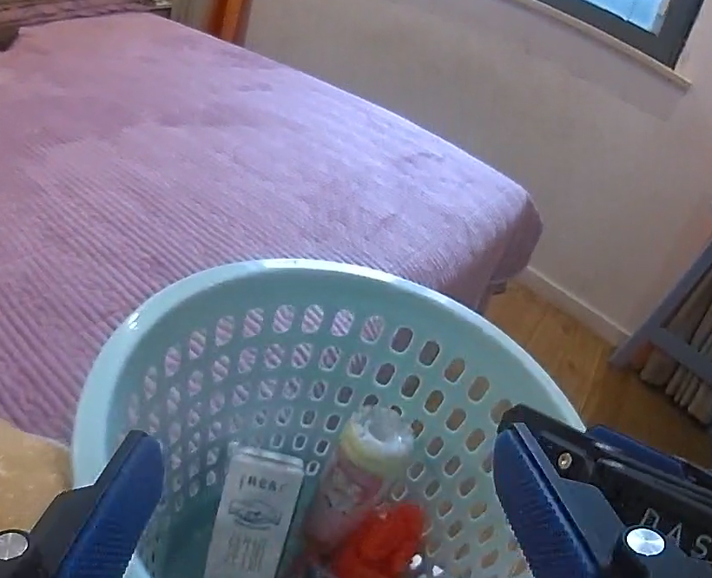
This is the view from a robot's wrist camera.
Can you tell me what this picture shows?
A gripper's two jaws reach in over a pale green perforated basket holding a few items, with a bed under a purple cover behind it in a room with a wooden floor.

From this vantage point, how far off is the pale blue perforated basket at (192, 324)? Answer in a sentence.
From the lens, the pale blue perforated basket at (192, 324) is about 0.275 m away.

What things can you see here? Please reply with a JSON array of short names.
["bed with purple cover", "perforated basket", "white box", "bottle", "crumpled red item", "gripper jaws", "window", "wooden floor", "wall"]

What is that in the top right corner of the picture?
Part of a window

Estimate the camera's range to the white carton at (250, 526). Answer in a sentence.
The z-distance from the camera to the white carton at (250, 526) is 0.348 m.

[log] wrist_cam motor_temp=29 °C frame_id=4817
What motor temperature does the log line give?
The log line gives a motor temperature of 29 °C.

